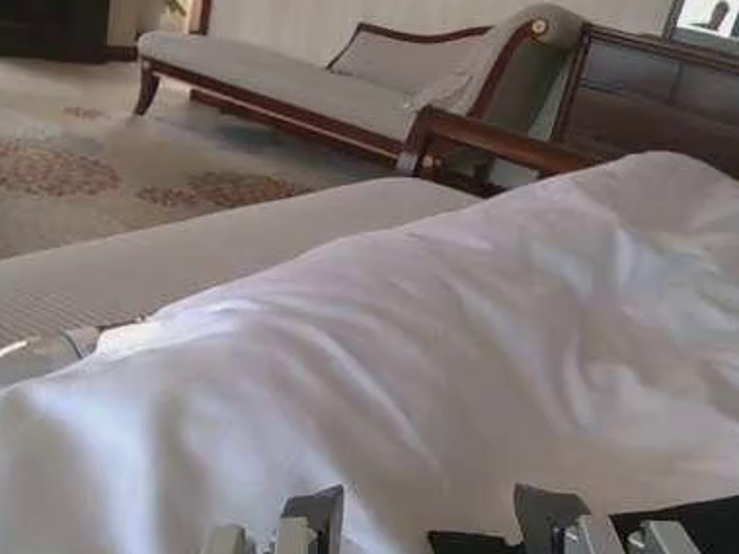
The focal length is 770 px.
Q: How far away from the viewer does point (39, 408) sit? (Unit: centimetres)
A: Somewhere near 22.6 centimetres.
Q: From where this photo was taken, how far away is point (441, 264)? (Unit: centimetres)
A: 43.3 centimetres, roughly.
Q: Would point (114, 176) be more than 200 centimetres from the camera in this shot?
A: yes
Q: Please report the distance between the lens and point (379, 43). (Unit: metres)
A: About 3.684 metres.
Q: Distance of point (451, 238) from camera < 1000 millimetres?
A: yes
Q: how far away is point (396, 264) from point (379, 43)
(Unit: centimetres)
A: Approximately 345.1 centimetres.
